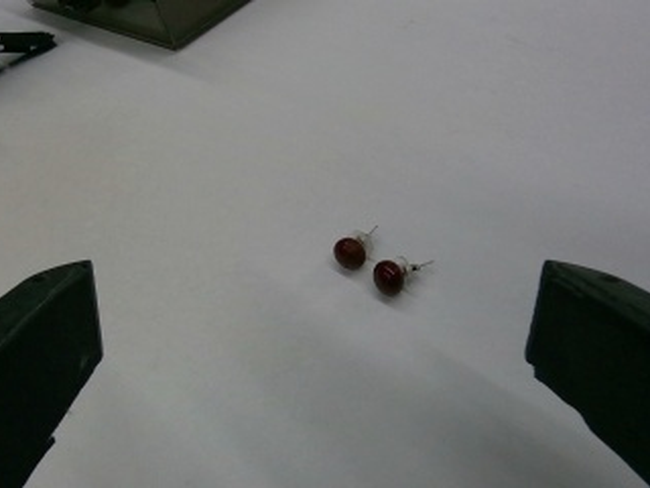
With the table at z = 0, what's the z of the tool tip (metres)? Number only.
0.036
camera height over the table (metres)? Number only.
0.127
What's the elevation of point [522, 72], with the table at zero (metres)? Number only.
0.000
